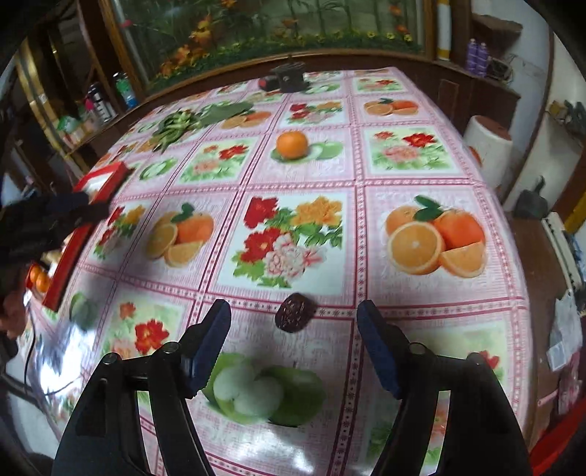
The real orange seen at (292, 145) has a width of 3.7 cm.
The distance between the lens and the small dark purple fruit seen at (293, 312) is 14.8 cm.
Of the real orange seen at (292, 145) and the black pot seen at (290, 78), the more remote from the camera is the black pot.
